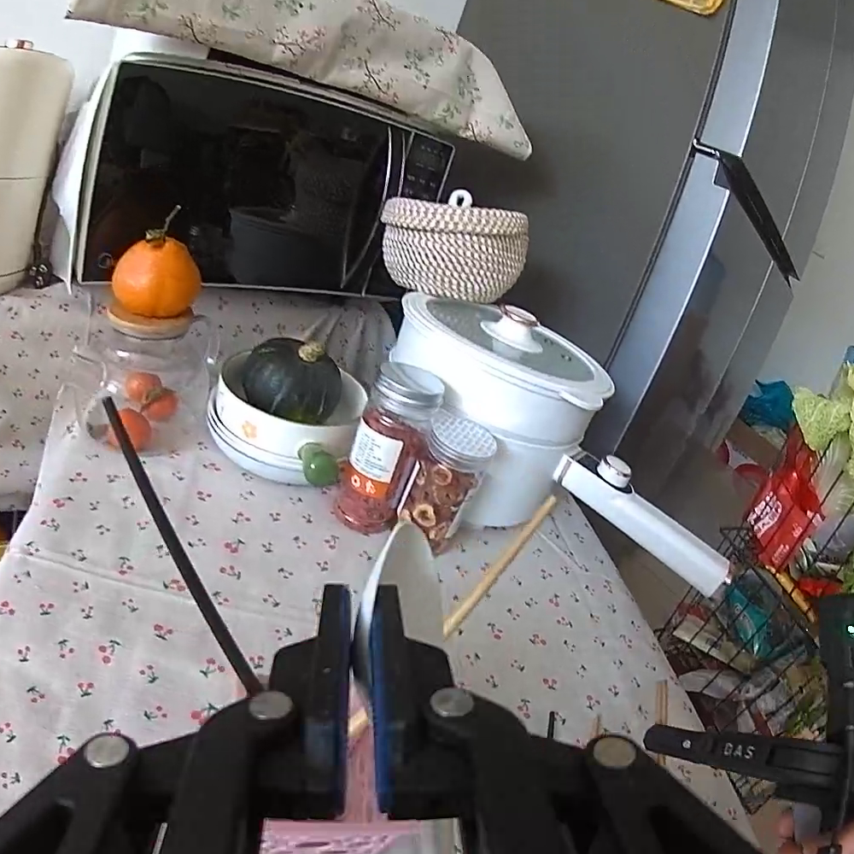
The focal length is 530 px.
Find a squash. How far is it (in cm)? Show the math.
Pixel: (289, 377)
Endpoints: (243, 363), (342, 393)
Apparent size = sqrt((342 - 243)^2 + (393 - 363)^2) = 103 px
Real size ≈ 9.9 cm
Distance = focal length * real size / apparent size = 530 * 9.9 / 103 = 50.9 cm
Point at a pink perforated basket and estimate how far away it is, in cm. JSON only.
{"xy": [355, 839], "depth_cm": 18.0}
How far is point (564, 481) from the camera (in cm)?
49.4
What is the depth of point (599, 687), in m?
0.387
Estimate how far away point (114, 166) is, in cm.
41.4
